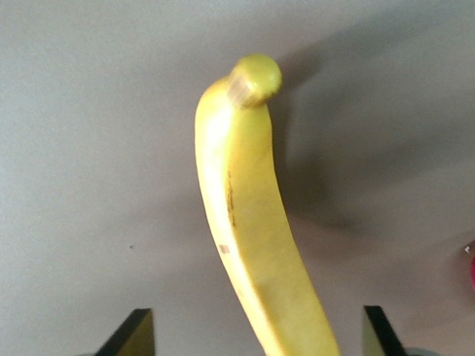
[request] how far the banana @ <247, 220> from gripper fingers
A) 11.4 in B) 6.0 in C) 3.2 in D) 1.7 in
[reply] D)
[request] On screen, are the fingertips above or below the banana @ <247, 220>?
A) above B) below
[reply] B)
